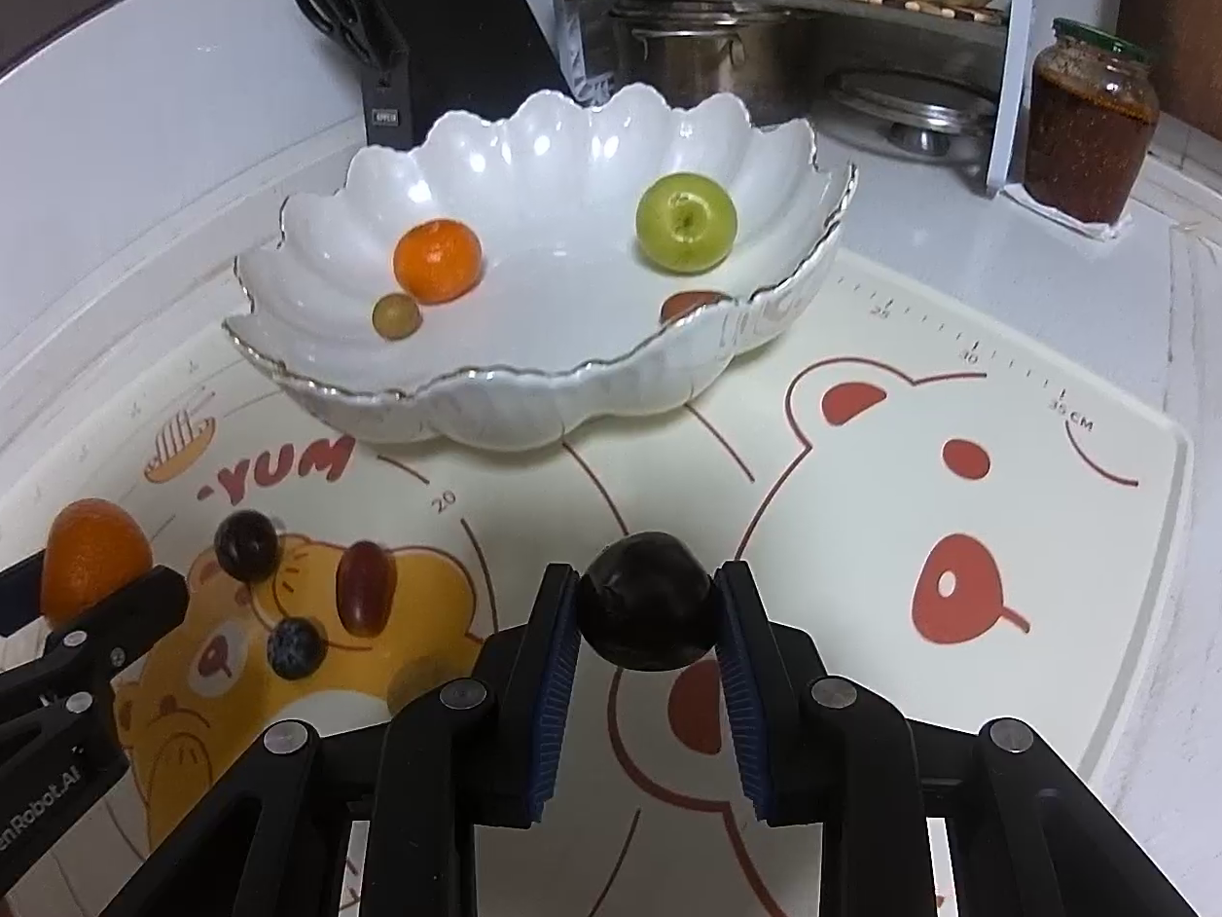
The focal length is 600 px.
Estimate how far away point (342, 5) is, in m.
0.30
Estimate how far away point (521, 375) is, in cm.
15.2
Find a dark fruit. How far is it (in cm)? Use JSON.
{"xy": [245, 544], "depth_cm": 18.3}
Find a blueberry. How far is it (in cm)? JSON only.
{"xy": [294, 646], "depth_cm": 16.0}
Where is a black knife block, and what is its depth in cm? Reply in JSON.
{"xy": [452, 17], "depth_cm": 33.6}
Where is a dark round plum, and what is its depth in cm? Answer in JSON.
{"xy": [647, 601], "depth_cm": 10.8}
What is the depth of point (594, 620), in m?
0.11
